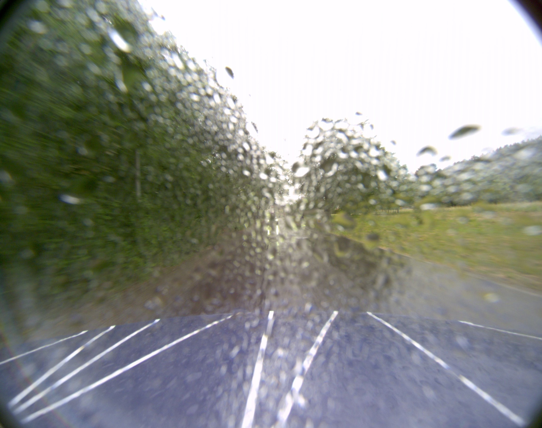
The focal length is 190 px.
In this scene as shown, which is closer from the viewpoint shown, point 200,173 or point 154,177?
point 154,177

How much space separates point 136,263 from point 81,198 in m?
1.77

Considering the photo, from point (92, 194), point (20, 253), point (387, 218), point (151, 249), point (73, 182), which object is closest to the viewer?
point (20, 253)

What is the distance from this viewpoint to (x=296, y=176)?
995 inches

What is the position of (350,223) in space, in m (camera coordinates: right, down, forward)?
(7.15, 0.65, 17.42)

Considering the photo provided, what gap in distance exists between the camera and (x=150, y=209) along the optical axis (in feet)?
15.8

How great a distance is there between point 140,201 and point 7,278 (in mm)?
2365

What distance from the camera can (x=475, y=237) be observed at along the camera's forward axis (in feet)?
21.7

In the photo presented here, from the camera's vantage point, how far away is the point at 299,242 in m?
10.5

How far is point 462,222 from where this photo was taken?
34.4 feet

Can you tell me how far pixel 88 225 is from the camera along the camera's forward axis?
301 centimetres

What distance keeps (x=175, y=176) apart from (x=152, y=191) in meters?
1.02

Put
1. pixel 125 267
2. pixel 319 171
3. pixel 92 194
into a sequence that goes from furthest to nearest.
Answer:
pixel 319 171, pixel 125 267, pixel 92 194

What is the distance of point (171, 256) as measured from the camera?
5192mm

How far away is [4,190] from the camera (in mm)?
2215

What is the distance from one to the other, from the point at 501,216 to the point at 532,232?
22.0 feet

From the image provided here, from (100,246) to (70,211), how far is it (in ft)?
2.72

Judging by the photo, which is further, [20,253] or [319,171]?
[319,171]

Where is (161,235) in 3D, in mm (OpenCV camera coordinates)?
(-2862, 492, 4929)

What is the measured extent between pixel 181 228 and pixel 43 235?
13.8ft

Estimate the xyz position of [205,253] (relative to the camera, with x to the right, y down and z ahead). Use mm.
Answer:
(-2755, 1531, 7831)

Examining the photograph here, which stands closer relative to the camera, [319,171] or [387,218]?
[387,218]

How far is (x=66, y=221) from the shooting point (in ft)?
9.47
